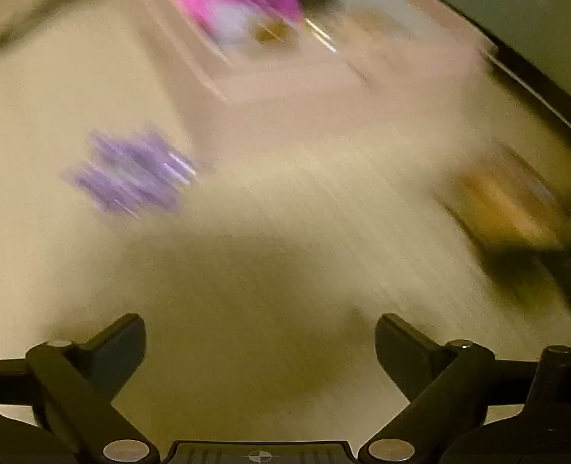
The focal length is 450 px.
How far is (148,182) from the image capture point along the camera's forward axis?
0.22 meters

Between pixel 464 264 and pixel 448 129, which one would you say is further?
pixel 448 129

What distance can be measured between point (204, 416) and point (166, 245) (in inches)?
3.20

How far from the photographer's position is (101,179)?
0.22 metres

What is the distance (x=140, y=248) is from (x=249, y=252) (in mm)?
50

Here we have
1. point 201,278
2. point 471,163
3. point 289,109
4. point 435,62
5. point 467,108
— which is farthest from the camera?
point 467,108

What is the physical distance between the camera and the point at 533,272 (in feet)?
0.60

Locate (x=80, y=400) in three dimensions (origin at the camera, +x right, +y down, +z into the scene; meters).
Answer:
(-0.037, 0.031, 0.073)

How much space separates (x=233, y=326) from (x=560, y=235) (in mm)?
167

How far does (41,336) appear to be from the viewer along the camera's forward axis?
163mm

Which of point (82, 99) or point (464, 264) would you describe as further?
point (82, 99)

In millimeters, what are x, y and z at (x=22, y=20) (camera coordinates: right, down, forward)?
(-218, -176, 300)

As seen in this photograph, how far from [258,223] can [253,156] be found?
36 mm

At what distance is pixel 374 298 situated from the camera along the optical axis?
20.5 cm

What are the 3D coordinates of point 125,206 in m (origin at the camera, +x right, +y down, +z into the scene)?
(-0.078, -0.012, 0.212)

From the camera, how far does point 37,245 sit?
0.19 metres

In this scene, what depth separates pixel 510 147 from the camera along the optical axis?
305mm

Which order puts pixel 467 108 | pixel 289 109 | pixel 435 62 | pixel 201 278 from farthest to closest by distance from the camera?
pixel 467 108, pixel 435 62, pixel 289 109, pixel 201 278

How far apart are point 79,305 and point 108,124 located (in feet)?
0.39

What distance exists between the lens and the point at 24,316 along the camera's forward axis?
6.56 inches

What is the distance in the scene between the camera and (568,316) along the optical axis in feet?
0.71

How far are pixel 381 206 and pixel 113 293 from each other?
0.474ft

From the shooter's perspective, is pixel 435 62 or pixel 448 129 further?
pixel 448 129
